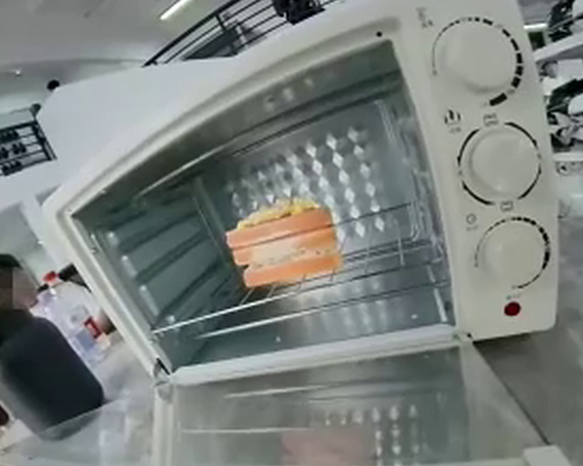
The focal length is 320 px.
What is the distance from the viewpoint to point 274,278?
317 mm

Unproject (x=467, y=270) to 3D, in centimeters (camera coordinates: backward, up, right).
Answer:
(-21.3, -2.0, 12.4)

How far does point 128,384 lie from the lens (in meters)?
0.427

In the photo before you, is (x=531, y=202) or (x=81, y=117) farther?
(x=81, y=117)

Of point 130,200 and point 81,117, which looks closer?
point 130,200

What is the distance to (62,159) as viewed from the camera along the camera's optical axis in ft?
14.549

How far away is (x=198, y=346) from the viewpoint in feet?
1.251

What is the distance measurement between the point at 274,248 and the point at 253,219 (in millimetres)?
35

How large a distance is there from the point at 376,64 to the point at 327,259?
15.8 centimetres

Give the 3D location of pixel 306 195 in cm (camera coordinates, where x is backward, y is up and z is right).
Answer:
(-48.2, 5.4, 2.1)

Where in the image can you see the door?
(325, 445)

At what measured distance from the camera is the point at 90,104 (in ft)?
13.513

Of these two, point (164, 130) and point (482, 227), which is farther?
point (164, 130)

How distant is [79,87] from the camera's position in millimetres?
4099

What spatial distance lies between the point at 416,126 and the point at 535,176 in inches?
3.16

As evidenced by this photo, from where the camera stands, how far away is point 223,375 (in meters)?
0.307

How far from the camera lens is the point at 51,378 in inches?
13.43

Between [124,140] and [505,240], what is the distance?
28.6 centimetres
